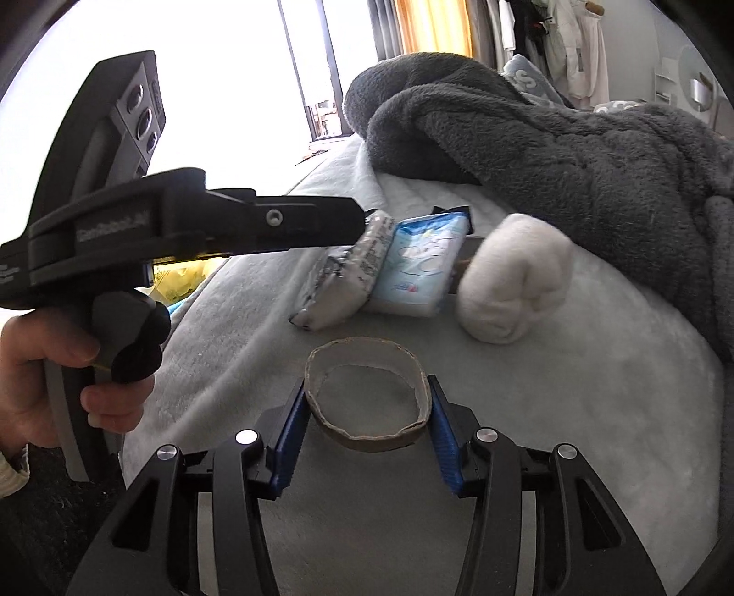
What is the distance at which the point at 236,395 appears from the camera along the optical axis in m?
0.131

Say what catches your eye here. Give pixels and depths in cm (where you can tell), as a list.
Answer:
- yellow bag [179,274]: 89.9 cm
- cardboard tape ring [367,391]

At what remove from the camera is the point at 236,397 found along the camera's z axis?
131 millimetres

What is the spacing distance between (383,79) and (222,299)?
35.1cm

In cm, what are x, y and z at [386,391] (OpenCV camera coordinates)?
(0.9, 3.9, 13.0)

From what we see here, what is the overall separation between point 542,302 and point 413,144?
25.4 centimetres

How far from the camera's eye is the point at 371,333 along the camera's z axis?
0.155 m

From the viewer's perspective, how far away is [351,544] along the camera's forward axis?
0.082 meters

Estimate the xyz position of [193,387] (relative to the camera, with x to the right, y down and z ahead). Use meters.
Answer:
(-0.105, 0.048, 0.144)

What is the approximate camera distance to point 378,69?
29.7cm

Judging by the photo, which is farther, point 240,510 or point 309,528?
point 309,528

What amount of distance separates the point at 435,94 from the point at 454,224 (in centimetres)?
18.5

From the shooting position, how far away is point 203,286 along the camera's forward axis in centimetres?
22.9

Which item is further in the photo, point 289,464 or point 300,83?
point 300,83

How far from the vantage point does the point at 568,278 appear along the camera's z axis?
0.106m

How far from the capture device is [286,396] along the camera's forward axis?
13.2 centimetres

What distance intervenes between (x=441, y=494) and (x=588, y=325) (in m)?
0.138

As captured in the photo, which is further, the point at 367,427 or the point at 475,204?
the point at 475,204
